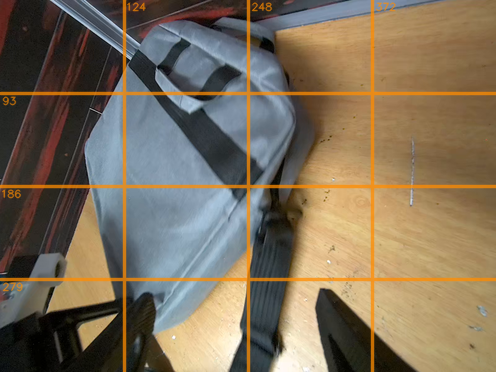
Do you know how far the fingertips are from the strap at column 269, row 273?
0.118 m

